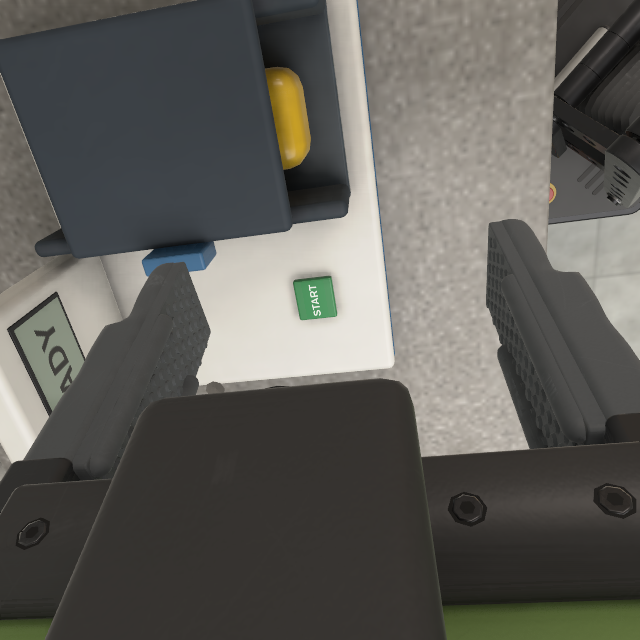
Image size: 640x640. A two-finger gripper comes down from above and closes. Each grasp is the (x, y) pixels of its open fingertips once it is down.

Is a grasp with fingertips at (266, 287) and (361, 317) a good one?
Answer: Yes

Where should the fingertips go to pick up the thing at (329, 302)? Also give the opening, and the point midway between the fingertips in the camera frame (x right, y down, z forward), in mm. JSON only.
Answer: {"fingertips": [[301, 254], [330, 336]], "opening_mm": 78, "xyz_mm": [-3, -19, 423]}

